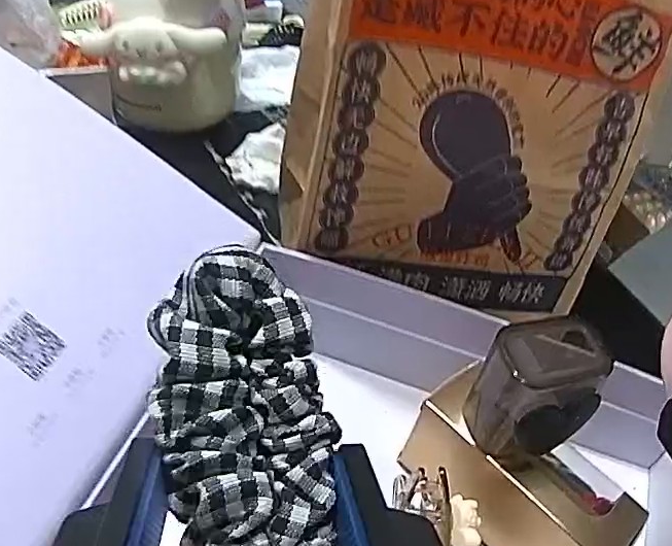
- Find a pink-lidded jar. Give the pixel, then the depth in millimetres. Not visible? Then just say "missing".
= missing
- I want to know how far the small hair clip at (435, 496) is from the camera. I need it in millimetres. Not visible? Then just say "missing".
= 212
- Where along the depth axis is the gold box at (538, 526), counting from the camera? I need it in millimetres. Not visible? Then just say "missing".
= 215
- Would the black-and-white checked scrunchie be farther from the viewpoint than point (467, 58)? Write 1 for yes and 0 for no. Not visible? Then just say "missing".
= 0
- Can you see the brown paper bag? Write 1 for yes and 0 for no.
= 1
